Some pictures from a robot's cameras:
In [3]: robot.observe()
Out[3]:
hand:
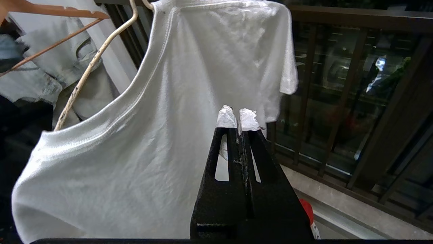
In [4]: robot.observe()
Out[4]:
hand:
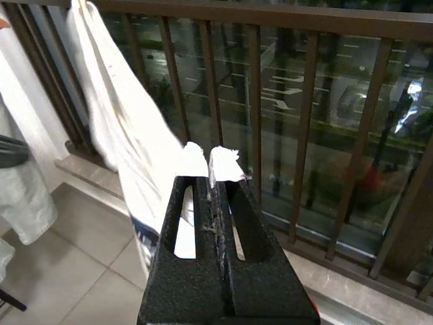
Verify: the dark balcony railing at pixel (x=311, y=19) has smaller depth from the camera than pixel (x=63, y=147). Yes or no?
Yes.
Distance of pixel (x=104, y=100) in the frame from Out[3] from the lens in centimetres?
105.8 cm.
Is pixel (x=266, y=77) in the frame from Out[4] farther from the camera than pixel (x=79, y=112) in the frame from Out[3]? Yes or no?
No.
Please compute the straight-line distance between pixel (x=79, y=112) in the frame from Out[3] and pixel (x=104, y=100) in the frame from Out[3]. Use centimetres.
12.3 cm.
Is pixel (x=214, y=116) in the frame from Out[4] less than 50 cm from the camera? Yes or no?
No.
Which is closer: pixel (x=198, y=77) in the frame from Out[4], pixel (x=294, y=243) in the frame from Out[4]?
Pixel (x=198, y=77) in the frame from Out[4].
